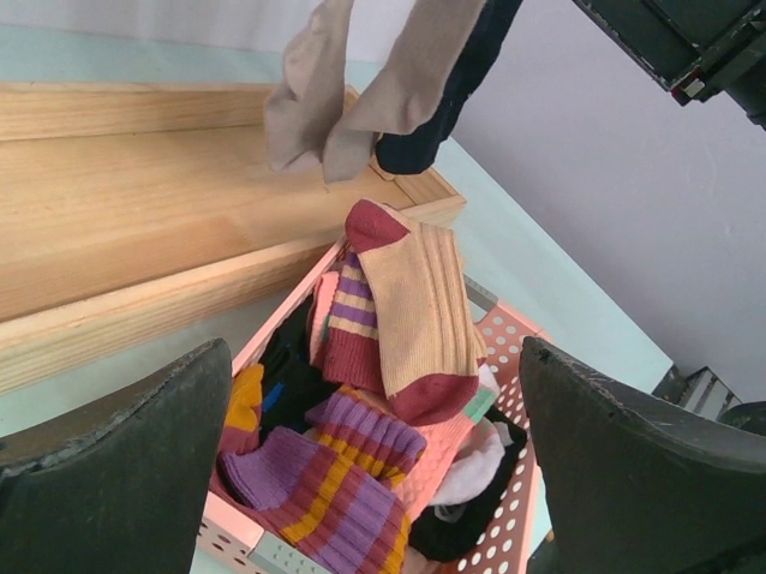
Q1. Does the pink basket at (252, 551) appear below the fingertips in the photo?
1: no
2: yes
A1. 2

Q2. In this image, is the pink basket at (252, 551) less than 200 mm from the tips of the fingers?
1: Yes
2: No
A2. 1

